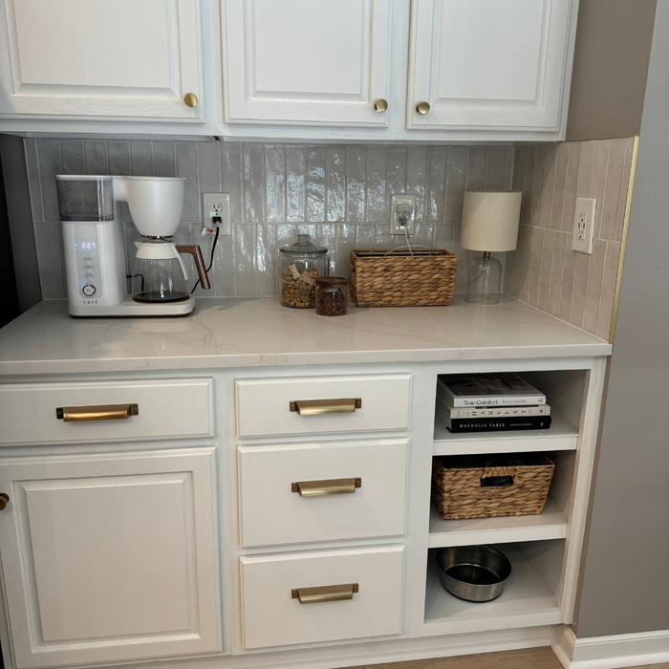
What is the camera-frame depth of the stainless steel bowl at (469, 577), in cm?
185.8
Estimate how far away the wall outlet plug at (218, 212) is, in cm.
180.5
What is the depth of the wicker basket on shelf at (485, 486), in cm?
160.1
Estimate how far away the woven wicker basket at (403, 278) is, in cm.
174.7
